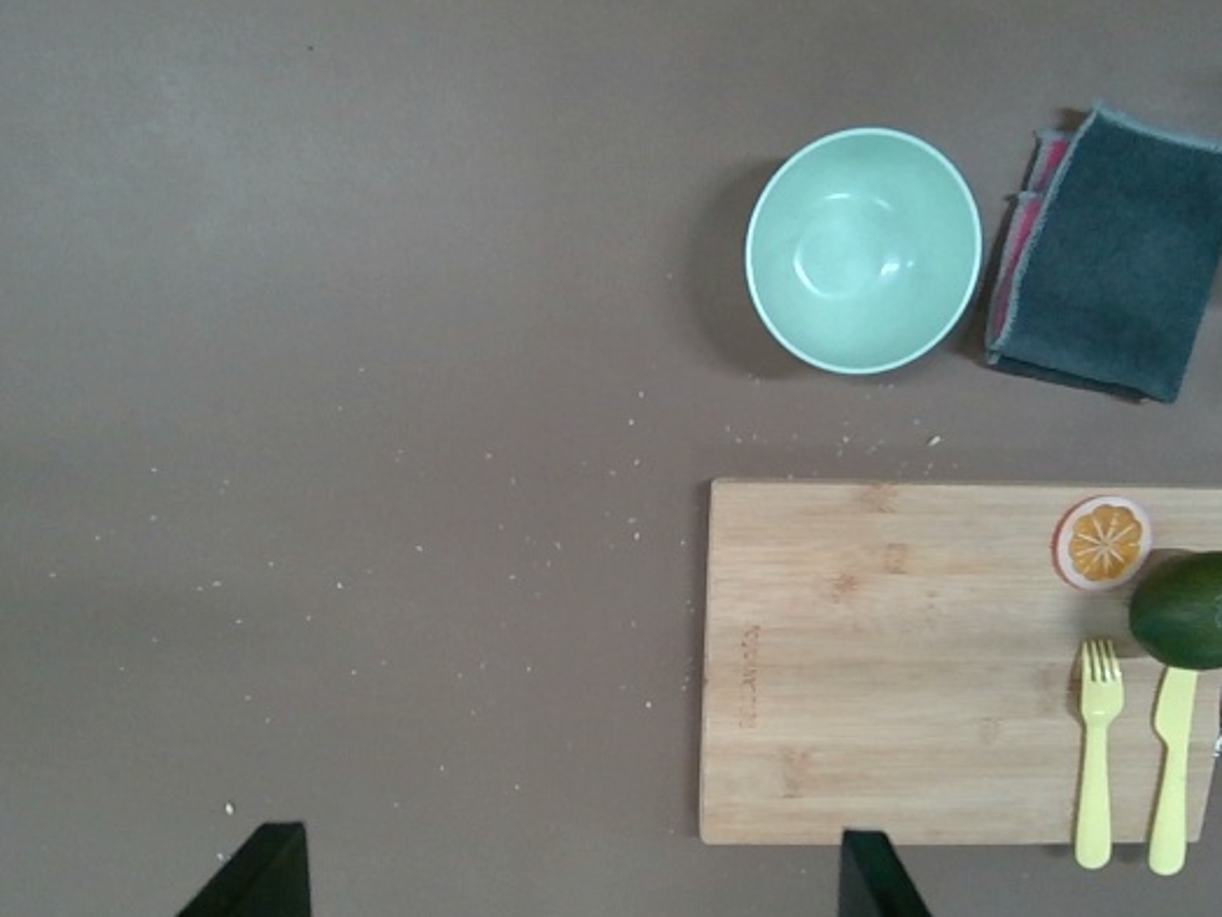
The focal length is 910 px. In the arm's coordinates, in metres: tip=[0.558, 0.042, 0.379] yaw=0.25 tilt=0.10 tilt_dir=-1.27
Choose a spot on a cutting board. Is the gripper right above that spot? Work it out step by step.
Cutting board: at (894, 624)
Spot straight below the gripper: (613, 482)
Error right in the picture ≈ 0.168 m
Error up in the picture ≈ -0.087 m
Picture right, in the arm's axes = (cos(yaw), sin(yaw)) = (cos(0.25), sin(0.25)) = (0.969, 0.247)
Picture up, in the arm's axes = (-sin(yaw), cos(yaw)) = (-0.247, 0.969)
Move = error right × picture right + error up × picture up = 0.168 × (0.969, 0.247) + (-0.087) × (-0.247, 0.969) = (0.184, -0.043) m
Goal = tip + move = (0.558, 0.042) + (0.184, -0.043) = (0.742, -0.001) m
Length of the move = √(0.184² + (-0.043)²) = 0.189 m
Lined up (within 0.02 m)? 0.189 ≥ 0.02, so no
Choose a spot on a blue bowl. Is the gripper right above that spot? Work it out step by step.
Blue bowl: at (861, 239)
Spot straight below the gripper: (613, 482)
Error right in the picture ≈ 0.138 m
Error up in the picture ≈ 0.135 m
Picture right, in the arm's axes = (cos(yaw), sin(yaw)) = (cos(0.25), sin(0.25)) = (0.969, 0.247)
Picture up, in the arm's axes = (-sin(yaw), cos(yaw)) = (-0.247, 0.969)
Move = error right × picture right + error up × picture up = 0.138 × (0.969, 0.247) + 0.135 × (-0.247, 0.969) = (0.100, 0.165) m
Goal = tip + move = (0.558, 0.042) + (0.100, 0.165) = (0.658, 0.207) m
Length of the move = √(0.100² + 0.165²) = 0.193 m
Lined up (within 0.02 m)? 0.193 ≥ 0.02, so no
